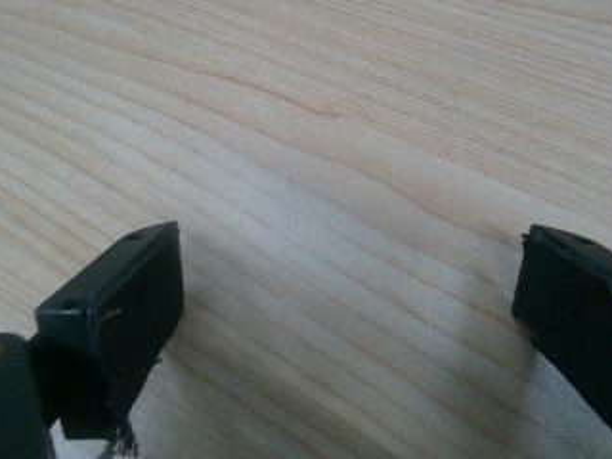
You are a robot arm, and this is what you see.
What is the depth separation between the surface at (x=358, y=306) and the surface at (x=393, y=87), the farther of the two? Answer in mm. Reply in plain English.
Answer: In this image, the surface at (x=393, y=87) is behind the surface at (x=358, y=306) by roughly 35 mm.
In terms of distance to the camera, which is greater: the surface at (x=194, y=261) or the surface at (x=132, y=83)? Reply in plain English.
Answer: Between the surface at (x=194, y=261) and the surface at (x=132, y=83), the object deeper in the scene is the surface at (x=132, y=83).
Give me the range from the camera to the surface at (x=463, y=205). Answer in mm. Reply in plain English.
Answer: The distance from the camera to the surface at (x=463, y=205) is 116 mm.
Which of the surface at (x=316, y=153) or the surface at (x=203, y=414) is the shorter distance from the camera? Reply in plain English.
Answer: Of the surface at (x=316, y=153) and the surface at (x=203, y=414), the lower depth value goes to the surface at (x=203, y=414).
